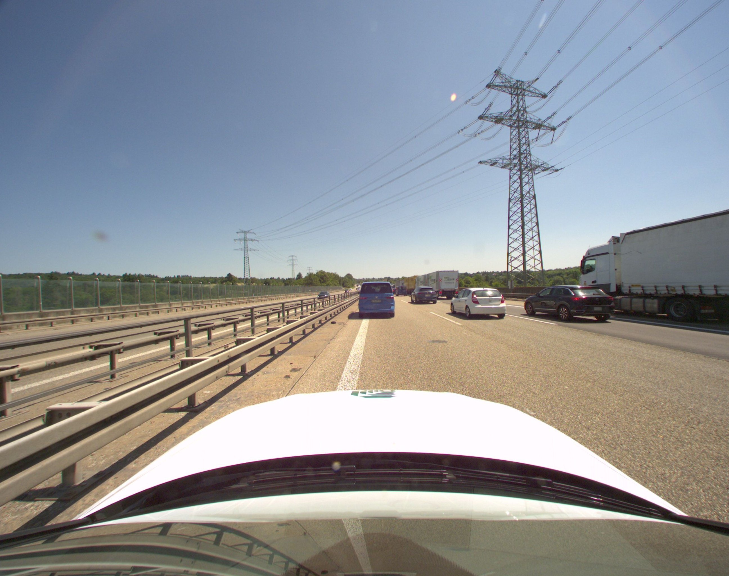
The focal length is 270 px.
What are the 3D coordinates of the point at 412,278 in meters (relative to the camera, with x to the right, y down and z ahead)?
(9.06, -1.71, 58.14)

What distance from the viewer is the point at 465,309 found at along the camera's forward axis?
13.8m

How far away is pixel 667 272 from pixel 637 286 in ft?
4.65

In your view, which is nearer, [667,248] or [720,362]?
[720,362]

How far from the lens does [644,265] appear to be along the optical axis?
12177 mm

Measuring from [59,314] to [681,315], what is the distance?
3683 centimetres

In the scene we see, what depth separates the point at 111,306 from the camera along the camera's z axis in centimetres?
2460

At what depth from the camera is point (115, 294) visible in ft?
83.2

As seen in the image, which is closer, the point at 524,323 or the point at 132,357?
the point at 132,357

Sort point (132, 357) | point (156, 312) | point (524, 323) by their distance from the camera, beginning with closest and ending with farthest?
point (132, 357), point (524, 323), point (156, 312)

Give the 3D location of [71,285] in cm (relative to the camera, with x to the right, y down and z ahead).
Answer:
(-2339, -7, 2141)

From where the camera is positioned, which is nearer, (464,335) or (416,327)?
(464,335)

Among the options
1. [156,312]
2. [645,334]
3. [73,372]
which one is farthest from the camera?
[156,312]

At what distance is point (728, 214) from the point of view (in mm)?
9297

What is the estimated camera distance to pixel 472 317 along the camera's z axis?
12907 millimetres

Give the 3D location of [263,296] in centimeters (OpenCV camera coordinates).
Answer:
(-2276, 205, 5871)

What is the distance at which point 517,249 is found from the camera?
7667 cm

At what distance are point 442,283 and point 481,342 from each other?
2776 cm

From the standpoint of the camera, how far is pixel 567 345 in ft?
22.3

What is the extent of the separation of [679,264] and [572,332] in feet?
21.2

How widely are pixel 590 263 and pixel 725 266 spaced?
585 centimetres

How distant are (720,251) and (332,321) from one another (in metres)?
14.2

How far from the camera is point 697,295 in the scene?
445 inches
